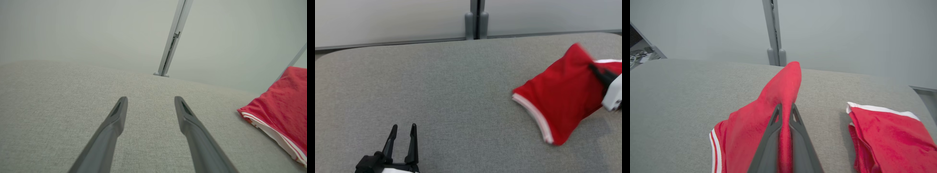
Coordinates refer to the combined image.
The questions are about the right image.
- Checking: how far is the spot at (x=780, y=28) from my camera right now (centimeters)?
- Somewhere near 59 centimeters.
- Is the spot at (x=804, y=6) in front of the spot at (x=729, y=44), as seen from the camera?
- Yes.
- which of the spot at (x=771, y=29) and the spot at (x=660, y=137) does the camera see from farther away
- I'd go with the spot at (x=771, y=29).
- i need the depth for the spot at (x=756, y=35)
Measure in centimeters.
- 65 centimeters or so.
